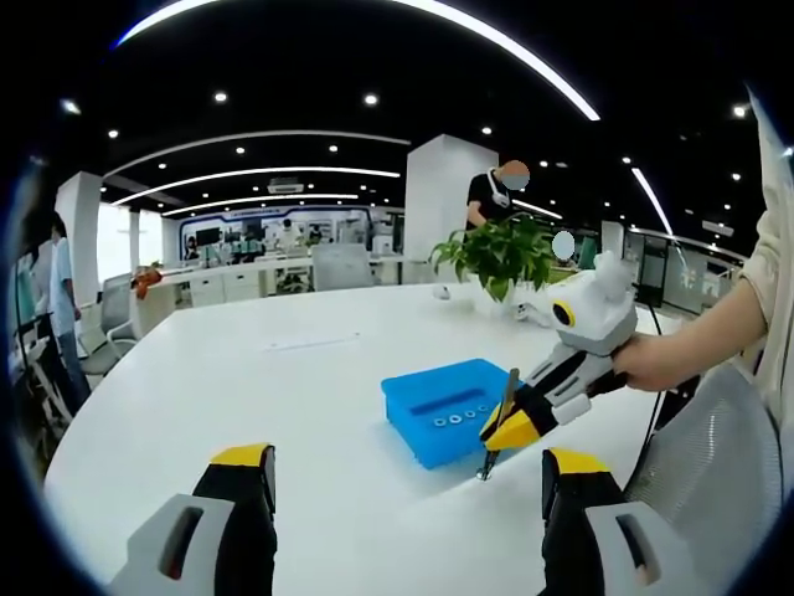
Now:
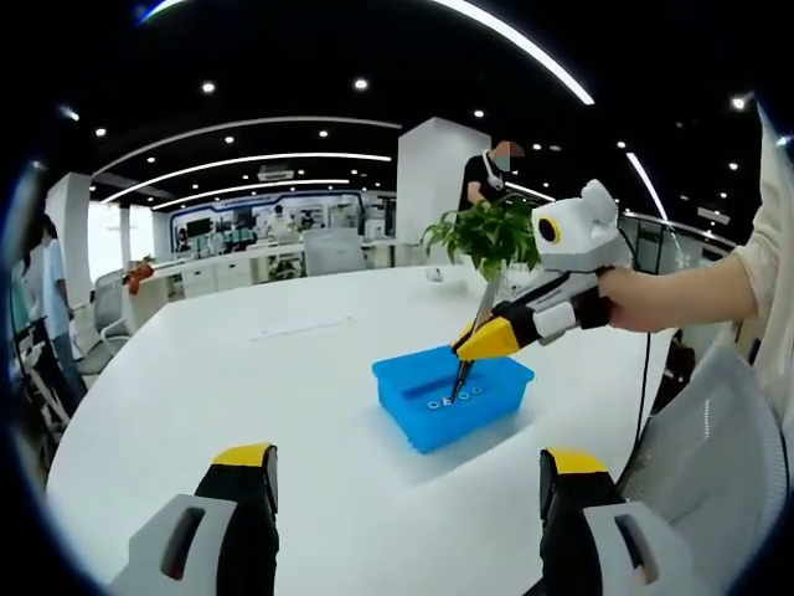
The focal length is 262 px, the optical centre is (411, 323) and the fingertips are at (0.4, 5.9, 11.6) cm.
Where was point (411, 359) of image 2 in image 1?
[419, 377]
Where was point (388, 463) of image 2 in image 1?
[394, 477]
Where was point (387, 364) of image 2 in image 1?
[396, 381]
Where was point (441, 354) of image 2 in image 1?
[449, 372]
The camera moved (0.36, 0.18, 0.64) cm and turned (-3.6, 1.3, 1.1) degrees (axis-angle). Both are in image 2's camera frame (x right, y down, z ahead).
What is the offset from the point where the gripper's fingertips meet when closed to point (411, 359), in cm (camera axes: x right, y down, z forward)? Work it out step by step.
Match in image 1: (419, 377)
Lens distortion: small
With the camera's turn undone = (419, 377) rotated by (3.6, -1.3, -1.1) degrees = (414, 360)
Disparity in x = 414 − 411 = 3 px, too small to triangulate
Depth ≈ 33.2 cm
Right of the camera = (x − centre x) × depth ÷ focal length = (411 − 411) × 33.2 ÷ 262 = 0.0 cm
Down from the camera = (y − centre y) × depth ÷ focal length = (359 − 323) × 33.2 ÷ 262 = 4.6 cm
Offset = (right, down, depth) − fingertips = (0.0, 4.6, 33.2) − (0.4, 5.9, 11.6) = (-0.4, -1.3, 21.6) cm
Would closing now pinch that exact spot? no
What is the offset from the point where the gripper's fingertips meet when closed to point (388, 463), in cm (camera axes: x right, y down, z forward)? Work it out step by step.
Match in image 1: (394, 477)
Lens distortion: too large to triangulate
Depth ≈ 23.3 cm
Right of the camera ≈ -2.2 cm
Down from the camera ≈ 13.9 cm
Offset = (right, down, depth) − fingertips = (-2.2, 13.9, 23.3) − (0.4, 5.9, 11.6) = (-2.6, 8.0, 11.7) cm
Would closing now pinch that exact spot? no
